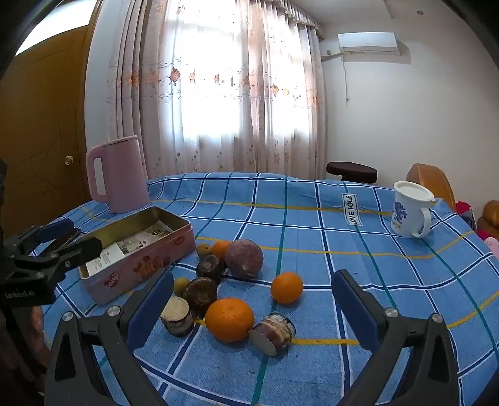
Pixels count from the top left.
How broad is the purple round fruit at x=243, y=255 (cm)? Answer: 4.8 cm
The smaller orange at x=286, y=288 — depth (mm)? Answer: 196 mm
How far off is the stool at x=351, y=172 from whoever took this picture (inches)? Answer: 70.4 in
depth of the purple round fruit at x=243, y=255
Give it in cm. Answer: 22.9 cm
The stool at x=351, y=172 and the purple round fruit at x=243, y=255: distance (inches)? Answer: 76.7 in
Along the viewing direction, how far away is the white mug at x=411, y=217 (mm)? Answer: 279 mm
